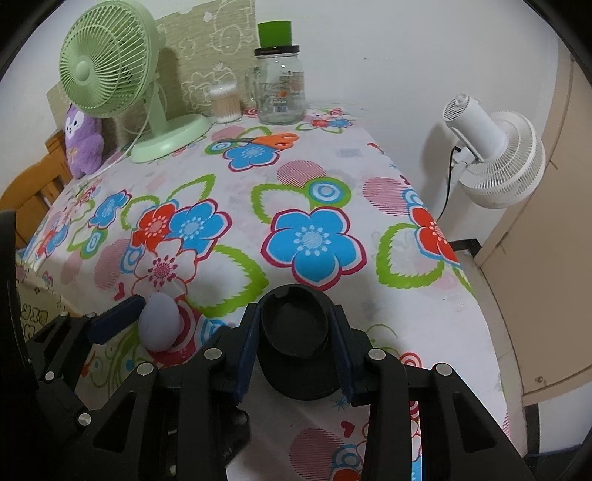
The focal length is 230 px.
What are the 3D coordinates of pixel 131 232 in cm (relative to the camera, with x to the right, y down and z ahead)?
(-17.8, -2.2, 20.3)

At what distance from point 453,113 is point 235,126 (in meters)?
0.457

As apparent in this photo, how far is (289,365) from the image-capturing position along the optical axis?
0.354 ft

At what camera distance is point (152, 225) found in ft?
0.681

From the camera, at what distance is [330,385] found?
0.345ft

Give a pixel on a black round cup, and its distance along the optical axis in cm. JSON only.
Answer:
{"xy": [296, 344], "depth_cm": 10.2}

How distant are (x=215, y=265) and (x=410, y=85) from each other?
1.912ft

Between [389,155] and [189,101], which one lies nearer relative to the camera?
[189,101]

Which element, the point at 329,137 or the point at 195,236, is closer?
the point at 195,236

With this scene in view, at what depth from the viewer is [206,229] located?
196 mm

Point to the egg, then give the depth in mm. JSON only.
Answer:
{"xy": [160, 322], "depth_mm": 130}

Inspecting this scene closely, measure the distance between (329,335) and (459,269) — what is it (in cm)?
13.5

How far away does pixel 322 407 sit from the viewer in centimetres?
10.7

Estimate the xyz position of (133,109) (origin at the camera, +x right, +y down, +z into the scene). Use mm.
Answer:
(-377, -339, 354)

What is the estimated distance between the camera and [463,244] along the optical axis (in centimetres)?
98.1

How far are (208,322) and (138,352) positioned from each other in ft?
0.208

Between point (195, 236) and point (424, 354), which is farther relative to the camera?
point (195, 236)

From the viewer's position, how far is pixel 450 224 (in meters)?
0.848

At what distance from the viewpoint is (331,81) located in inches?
15.43
